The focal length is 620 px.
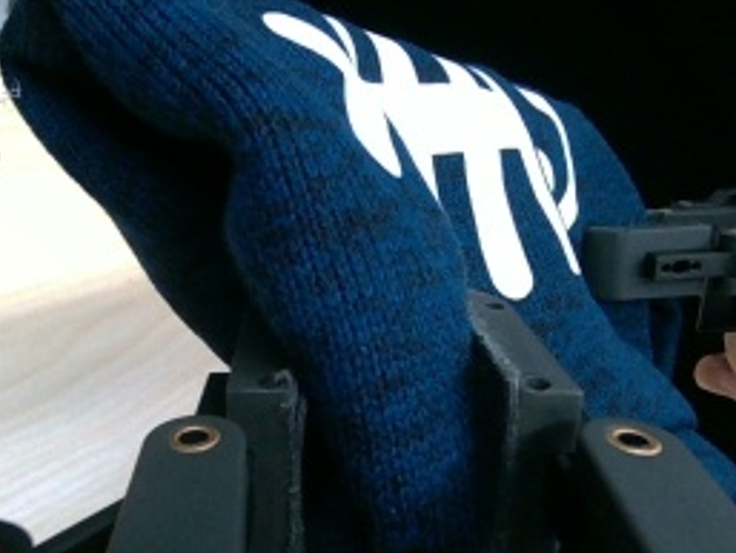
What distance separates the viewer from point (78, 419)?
0.277 metres

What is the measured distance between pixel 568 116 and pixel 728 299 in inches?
3.93

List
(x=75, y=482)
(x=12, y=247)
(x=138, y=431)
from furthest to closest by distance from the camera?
(x=12, y=247), (x=138, y=431), (x=75, y=482)

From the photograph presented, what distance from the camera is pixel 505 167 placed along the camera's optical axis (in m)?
0.176

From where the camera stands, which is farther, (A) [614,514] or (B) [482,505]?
(B) [482,505]

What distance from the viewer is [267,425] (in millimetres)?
75

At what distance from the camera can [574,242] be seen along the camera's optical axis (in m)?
0.222

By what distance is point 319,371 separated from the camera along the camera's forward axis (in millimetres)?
79

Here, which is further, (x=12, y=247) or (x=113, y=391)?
(x=12, y=247)

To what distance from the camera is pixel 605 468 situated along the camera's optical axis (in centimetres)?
6.7

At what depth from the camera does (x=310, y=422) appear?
0.082 m

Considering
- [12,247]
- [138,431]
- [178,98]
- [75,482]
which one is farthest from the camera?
[12,247]

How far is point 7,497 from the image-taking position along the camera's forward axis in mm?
239

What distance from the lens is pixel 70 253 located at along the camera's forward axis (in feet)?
1.119

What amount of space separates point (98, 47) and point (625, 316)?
7.88 inches

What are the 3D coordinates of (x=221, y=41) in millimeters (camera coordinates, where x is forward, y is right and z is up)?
(84, -20, 32)

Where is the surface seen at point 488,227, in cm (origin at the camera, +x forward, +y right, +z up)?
(16.1, 3.0, 1.2)

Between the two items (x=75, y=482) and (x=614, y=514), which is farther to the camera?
(x=75, y=482)

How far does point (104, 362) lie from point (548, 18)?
3.425 ft

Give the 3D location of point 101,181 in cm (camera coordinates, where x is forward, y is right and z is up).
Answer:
(9.3, -4.1, 1.5)

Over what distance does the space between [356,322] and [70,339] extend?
0.270 m

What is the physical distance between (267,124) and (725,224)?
0.217m
